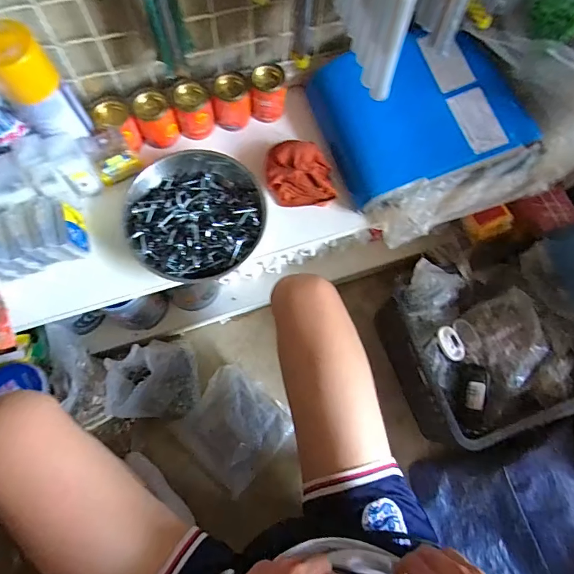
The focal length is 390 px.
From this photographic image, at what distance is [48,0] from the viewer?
1.493 feet

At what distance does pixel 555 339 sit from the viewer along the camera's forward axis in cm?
72.6

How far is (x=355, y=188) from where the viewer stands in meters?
0.588

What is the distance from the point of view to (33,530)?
36.9 centimetres

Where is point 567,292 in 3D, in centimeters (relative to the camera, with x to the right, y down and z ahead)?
(52.8, 1.0, 72.7)

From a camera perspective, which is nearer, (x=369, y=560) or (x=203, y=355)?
(x=369, y=560)

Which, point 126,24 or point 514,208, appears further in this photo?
point 514,208

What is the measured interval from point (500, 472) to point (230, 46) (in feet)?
2.802

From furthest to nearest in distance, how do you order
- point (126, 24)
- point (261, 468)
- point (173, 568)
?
point (261, 468)
point (126, 24)
point (173, 568)

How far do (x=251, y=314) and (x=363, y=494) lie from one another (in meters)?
0.490

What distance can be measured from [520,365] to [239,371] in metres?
0.544

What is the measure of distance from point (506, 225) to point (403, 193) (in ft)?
1.141

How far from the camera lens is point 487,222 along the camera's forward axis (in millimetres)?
765

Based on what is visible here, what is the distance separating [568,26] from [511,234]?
409mm

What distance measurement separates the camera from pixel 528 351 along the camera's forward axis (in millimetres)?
700

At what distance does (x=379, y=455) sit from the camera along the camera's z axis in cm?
50.1

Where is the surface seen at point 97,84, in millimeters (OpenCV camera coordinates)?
(-291, -311, 592)

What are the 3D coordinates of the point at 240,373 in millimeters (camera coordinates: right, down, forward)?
(-100, 187, 833)

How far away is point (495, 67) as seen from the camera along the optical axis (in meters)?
0.572

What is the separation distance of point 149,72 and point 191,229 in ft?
0.829

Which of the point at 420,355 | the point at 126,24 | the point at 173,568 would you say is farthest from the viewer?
the point at 420,355

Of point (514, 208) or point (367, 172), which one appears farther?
point (514, 208)

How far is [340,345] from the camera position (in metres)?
0.528
